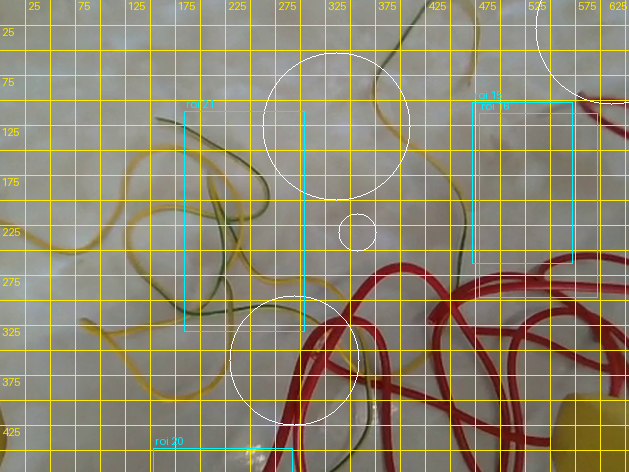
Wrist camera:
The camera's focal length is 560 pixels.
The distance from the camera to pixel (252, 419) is 21.1 cm.
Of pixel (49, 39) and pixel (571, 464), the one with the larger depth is pixel (49, 39).
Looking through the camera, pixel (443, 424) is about 22.6 cm away.
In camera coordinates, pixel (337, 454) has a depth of 21.4 cm.
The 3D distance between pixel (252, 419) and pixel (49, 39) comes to 18.4 cm.
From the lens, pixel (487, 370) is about 23.6 cm away.
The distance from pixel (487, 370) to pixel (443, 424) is 2.9 cm.
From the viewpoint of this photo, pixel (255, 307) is 22.2 cm away.
